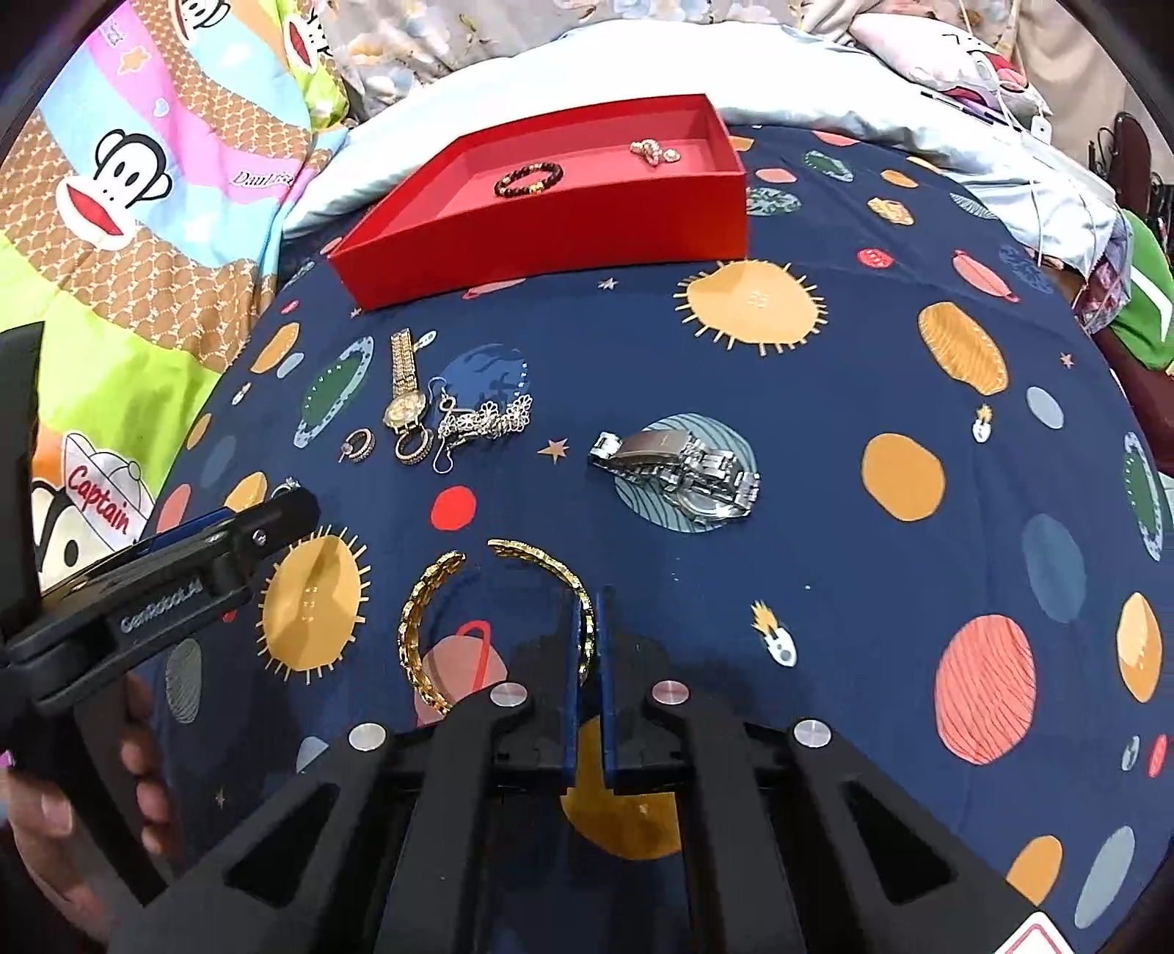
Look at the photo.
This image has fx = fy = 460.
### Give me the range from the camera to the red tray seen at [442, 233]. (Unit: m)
around 0.203 metres

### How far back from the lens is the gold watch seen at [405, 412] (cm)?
around 19.6 centimetres

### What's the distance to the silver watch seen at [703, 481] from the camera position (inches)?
around 5.4 inches

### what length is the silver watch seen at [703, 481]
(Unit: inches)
around 1.8 inches

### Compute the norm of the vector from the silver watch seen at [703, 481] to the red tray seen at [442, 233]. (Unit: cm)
around 18.7 centimetres

